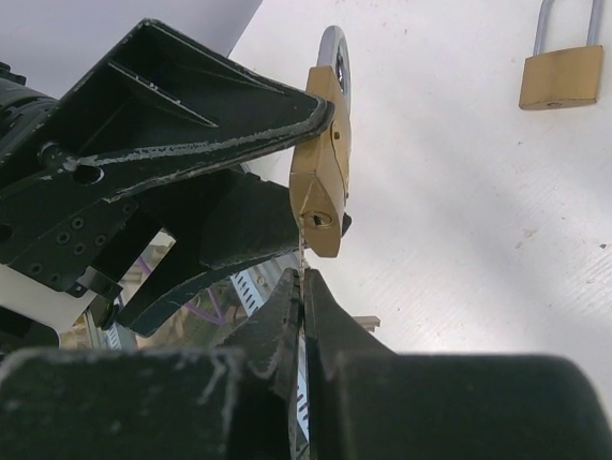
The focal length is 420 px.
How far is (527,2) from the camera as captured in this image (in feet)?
1.252

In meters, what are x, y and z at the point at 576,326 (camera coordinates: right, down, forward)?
(0.211, 0.075, 0.322)

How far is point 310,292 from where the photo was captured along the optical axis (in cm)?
11.6

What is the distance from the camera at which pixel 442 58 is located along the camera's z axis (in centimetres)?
43.3

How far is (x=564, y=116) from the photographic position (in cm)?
34.8

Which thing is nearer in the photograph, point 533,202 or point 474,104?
point 533,202

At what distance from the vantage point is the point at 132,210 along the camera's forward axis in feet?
0.618

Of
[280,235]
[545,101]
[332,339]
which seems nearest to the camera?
[332,339]

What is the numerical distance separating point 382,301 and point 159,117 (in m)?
0.338

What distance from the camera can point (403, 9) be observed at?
475 millimetres

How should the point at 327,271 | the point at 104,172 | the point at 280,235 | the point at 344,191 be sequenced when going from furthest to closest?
the point at 327,271, the point at 280,235, the point at 344,191, the point at 104,172

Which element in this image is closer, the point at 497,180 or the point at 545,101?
the point at 545,101

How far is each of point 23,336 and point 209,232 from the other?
0.092 meters

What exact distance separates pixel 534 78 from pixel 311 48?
310 mm

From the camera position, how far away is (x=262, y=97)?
0.481ft

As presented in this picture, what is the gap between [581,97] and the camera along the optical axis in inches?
12.96

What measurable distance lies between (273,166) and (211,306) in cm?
23.4

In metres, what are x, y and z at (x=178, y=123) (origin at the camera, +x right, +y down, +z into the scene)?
(-0.046, -0.038, 0.149)

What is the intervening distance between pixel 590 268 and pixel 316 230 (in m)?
0.267

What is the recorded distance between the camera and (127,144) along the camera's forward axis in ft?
0.491

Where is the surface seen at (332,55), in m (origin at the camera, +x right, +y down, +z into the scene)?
(0.011, -0.070, 0.166)

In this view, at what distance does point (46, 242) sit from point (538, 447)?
0.574 feet

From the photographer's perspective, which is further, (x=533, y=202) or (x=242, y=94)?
(x=533, y=202)
